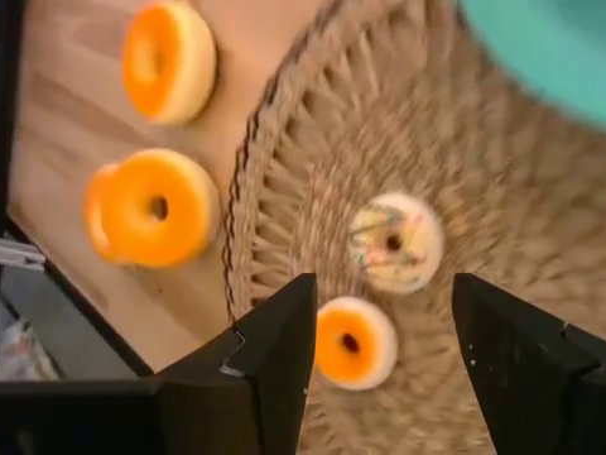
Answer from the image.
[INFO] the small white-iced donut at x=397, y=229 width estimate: 4.6 cm
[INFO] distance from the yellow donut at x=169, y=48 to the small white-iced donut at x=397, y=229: 19.8 cm
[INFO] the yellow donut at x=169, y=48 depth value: 26.7 cm
